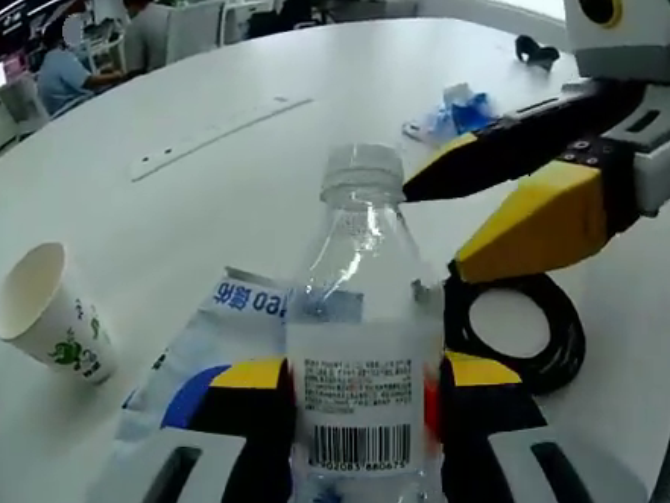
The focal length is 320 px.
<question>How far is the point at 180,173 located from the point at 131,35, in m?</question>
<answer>1.78 m</answer>
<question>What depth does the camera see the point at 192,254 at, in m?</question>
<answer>0.25 m</answer>
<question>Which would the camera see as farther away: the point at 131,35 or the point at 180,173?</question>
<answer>The point at 131,35</answer>
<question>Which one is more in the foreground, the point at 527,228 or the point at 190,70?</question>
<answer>The point at 527,228</answer>
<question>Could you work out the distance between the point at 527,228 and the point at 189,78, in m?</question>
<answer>0.75 m</answer>
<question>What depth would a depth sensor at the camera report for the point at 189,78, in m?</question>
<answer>0.59 m</answer>
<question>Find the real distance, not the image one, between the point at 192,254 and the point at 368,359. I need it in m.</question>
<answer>0.21 m</answer>
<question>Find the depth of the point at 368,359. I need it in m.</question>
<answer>0.09 m</answer>
